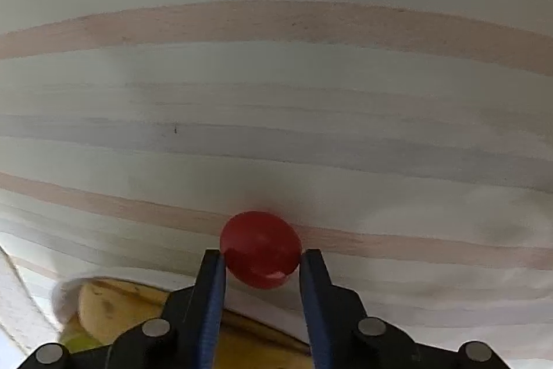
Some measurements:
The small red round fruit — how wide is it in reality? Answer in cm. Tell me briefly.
Looks like 3.0 cm.
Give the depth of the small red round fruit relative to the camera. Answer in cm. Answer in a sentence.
I'd say 12.0 cm.
